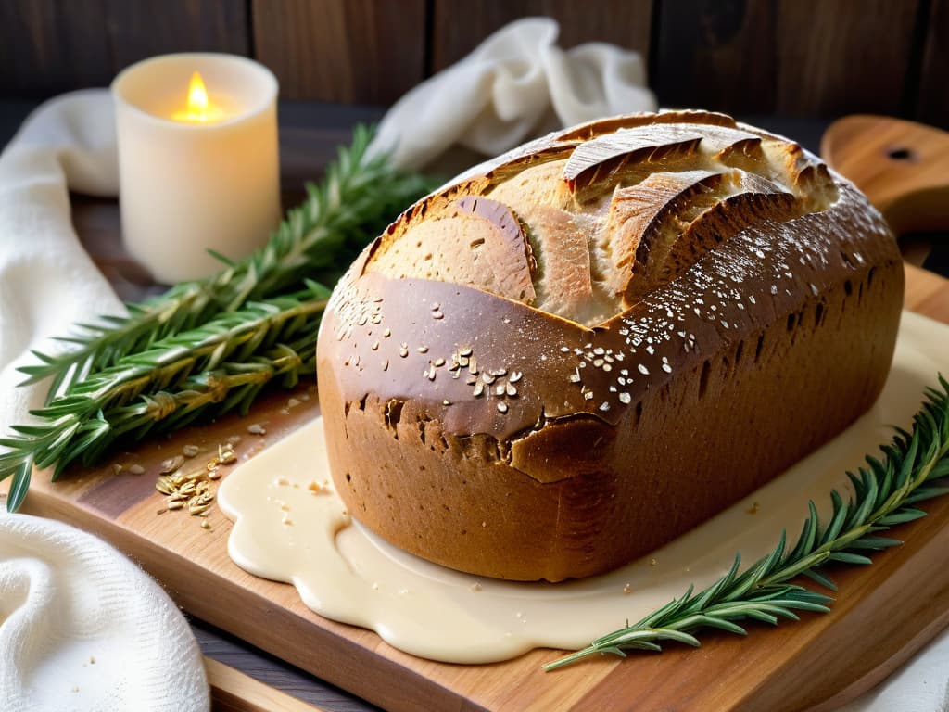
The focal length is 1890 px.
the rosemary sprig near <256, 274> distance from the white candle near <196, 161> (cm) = 6
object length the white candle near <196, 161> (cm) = 10
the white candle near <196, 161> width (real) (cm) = 7
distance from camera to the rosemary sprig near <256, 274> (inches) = 31
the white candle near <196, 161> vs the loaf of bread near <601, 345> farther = white candle
